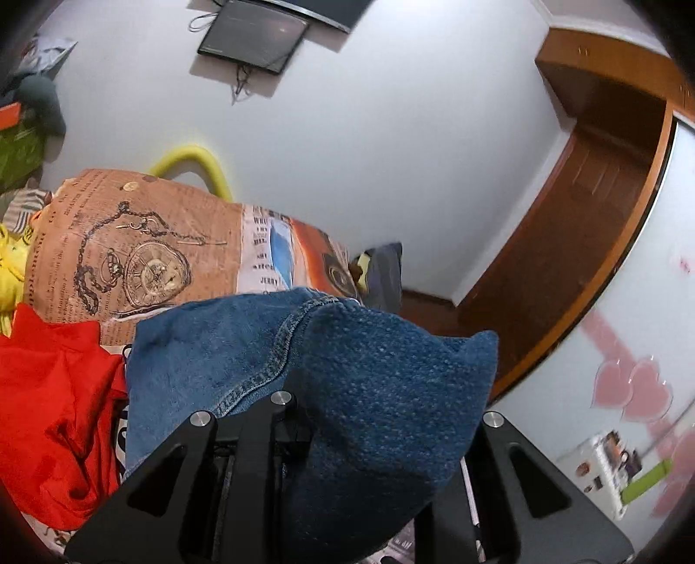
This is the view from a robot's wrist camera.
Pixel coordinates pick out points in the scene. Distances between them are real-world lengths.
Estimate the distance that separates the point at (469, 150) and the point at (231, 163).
About 1.30 metres, straight-line.
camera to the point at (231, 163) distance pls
Around 1.06 metres.
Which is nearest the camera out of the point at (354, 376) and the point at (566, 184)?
The point at (354, 376) is closer to the camera.
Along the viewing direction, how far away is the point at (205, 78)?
0.76 metres, roughly.
